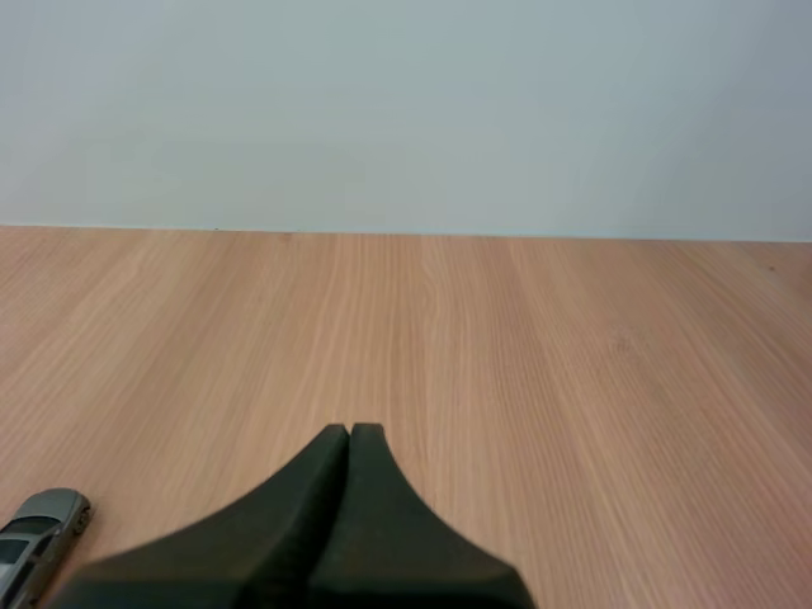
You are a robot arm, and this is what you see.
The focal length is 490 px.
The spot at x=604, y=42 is 17.6 cm above the tabletop.
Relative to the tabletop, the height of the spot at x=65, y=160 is 6.8 cm.
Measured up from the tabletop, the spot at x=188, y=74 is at 14.3 cm.
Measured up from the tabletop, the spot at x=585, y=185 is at 5.5 cm.
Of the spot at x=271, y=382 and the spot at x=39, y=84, the spot at x=271, y=382 is lower.
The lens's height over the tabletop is 22.1 cm.
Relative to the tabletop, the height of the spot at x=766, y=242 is 0.0 cm.
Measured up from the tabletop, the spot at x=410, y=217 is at 1.7 cm.
